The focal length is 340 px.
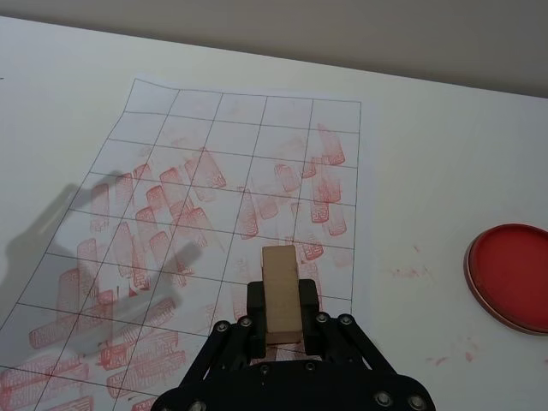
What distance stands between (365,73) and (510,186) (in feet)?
0.495

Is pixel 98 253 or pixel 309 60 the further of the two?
pixel 309 60

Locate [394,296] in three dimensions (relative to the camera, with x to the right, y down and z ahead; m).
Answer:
(0.074, 0.055, 0.205)

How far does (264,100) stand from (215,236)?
132 millimetres

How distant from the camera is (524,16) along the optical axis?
0.246 metres

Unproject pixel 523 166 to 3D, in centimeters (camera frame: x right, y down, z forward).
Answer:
(18.8, -2.9, 25.0)

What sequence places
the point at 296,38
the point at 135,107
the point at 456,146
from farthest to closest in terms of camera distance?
the point at 296,38
the point at 135,107
the point at 456,146

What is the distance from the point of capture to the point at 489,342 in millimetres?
190

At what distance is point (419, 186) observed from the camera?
0.245m

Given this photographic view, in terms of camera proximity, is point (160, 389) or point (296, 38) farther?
point (296, 38)

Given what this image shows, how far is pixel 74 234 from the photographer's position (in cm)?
23.2

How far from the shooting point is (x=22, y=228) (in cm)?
23.5

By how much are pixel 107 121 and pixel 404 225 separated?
251 mm

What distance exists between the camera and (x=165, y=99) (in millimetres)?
294

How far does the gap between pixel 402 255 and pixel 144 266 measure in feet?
0.551

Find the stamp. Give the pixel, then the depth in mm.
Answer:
(282, 294), 168 mm

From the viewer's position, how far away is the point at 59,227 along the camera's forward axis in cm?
23.5

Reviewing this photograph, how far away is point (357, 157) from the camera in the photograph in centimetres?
25.8

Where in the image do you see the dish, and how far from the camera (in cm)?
(513, 276), 20.5 cm
